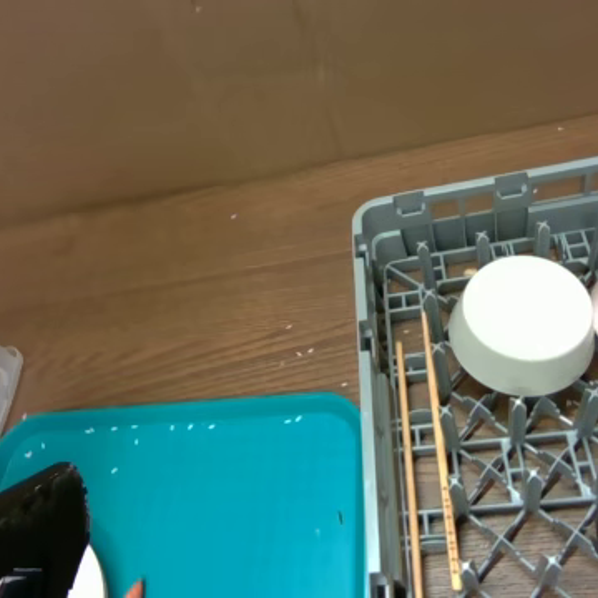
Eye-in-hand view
object width the white bowl seen at (520, 323) (cm) = 10.8
the white bowl seen at (520, 323) to the teal tray seen at (221, 479) straight line (cm) = 30.6
range to the white bowl seen at (520, 323) (cm) = 41.2
